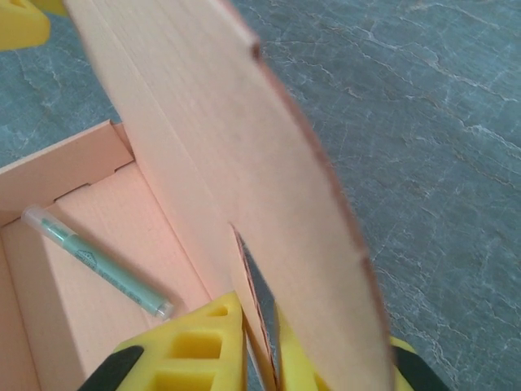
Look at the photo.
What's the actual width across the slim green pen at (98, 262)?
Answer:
1.1 centimetres
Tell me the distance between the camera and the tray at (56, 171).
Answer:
20.4 centimetres
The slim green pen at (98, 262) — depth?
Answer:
19.1 centimetres
